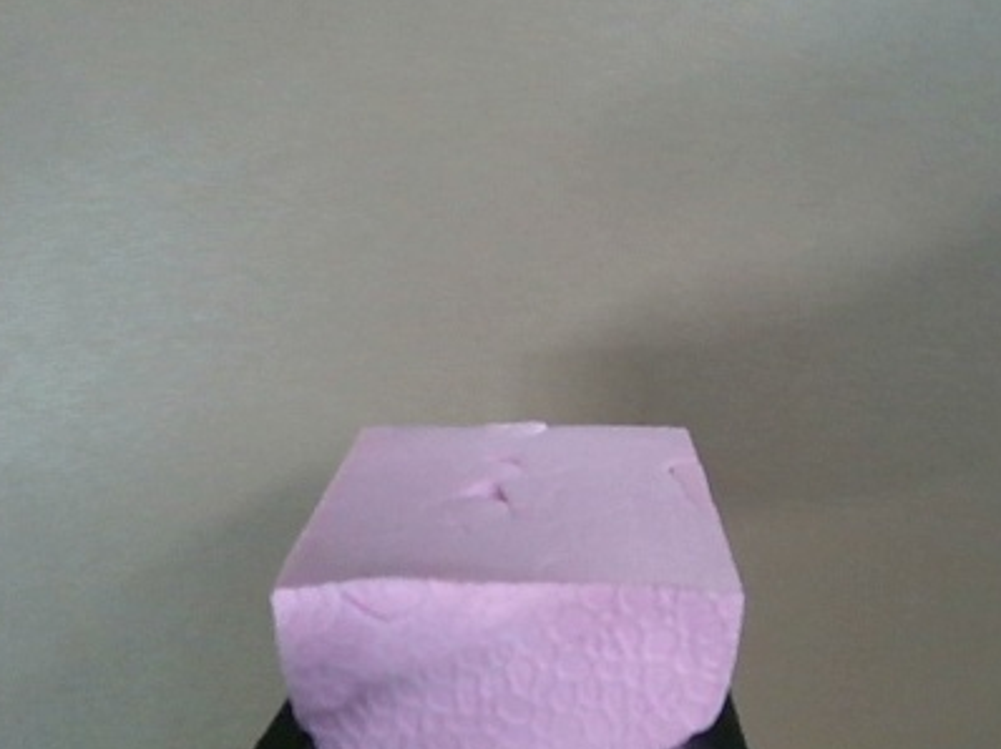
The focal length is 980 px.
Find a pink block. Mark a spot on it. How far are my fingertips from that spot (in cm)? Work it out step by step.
Where the fingertips would meet: pixel (515, 741), depth ~ 16.4 cm
Pink block: pixel (509, 599), depth ~ 12.2 cm
Forward = object depth - fingertip depth = 12.2 - 16.4 = -4.2 cm
Right of the fingertips ~ 0.2 cm
Down from the fingertips ~ -3.4 cm
Straight-line distance = sqrt(forward**2 + right**2 + down**2) = sqrt((-4.2)**2 + 0.2**2 + (-3.4)**2) = 5.4 cm
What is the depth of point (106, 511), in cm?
26.2
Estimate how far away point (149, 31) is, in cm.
24.1
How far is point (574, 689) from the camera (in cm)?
12.6
